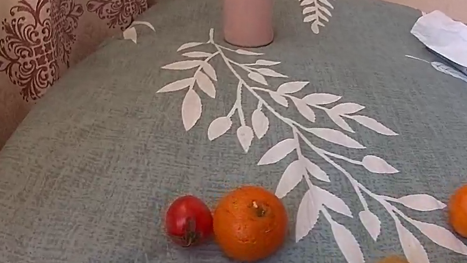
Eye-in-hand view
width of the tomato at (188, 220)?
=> 2.5cm
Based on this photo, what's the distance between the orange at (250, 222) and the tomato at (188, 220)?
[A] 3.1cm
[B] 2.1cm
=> A
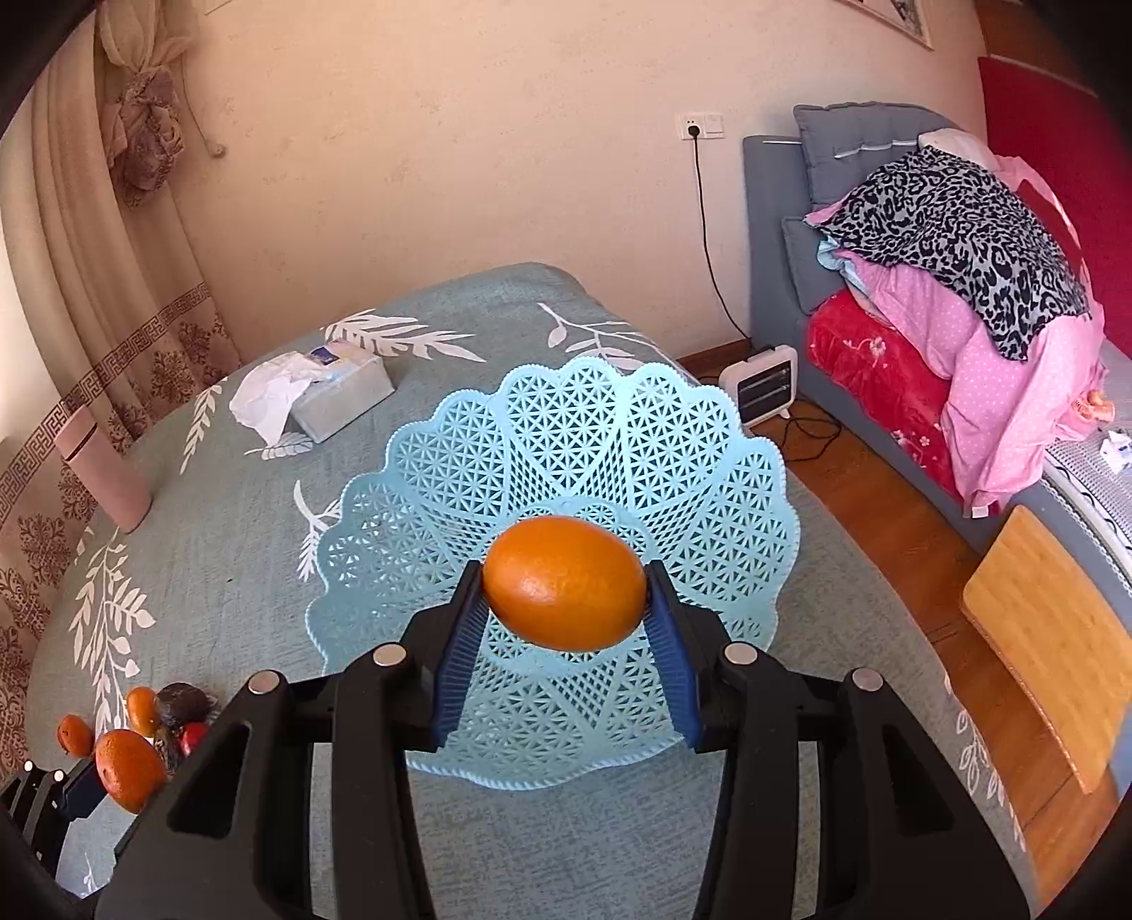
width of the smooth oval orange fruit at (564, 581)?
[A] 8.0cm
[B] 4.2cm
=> B
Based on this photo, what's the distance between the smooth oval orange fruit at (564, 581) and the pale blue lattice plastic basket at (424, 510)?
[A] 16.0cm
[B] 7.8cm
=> A
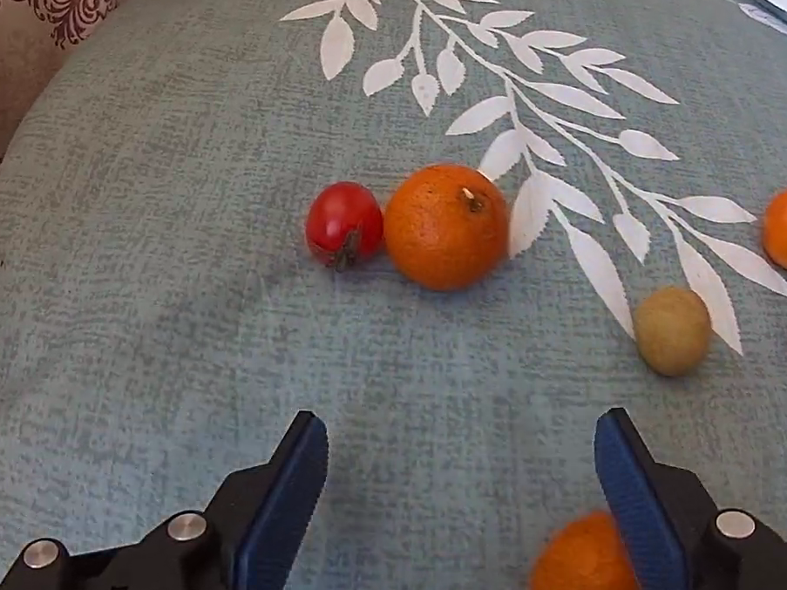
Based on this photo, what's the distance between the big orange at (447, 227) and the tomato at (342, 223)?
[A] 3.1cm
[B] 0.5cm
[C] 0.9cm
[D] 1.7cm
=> A
